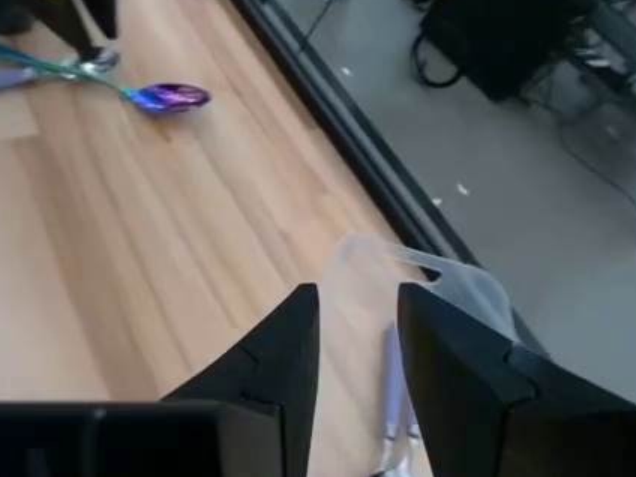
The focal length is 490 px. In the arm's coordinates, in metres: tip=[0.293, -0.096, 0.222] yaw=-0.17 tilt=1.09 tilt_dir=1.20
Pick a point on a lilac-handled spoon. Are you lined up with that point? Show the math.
Lilac-handled spoon: at (390, 393)
Going straight down, the gripper lands: below the picture
Gap right in the picture ≈ 0.137 m
Gap up in the picture ≈ 0.074 m
Picture right, in the arm's axes = (cos(yaw), sin(yaw)) = (cos(-0.17), sin(-0.17)) = (0.986, -0.169)
Picture up, in the arm's axes = (-sin(yaw), cos(yaw)) = (0.169, 0.986)
Move = gap right * picture right + gap up * picture up = 0.137 * (0.986, -0.169) + 0.074 * (0.169, 0.986) = (0.148, 0.050) m
New position = tip + move = (0.293, -0.096) + (0.148, 0.050) = (0.441, -0.046) m
Length of the move = sqrt(0.148^2 + 0.050^2) = 0.156 m
Lined up (within 0.02 m)? 0.156 >= 0.02, so no
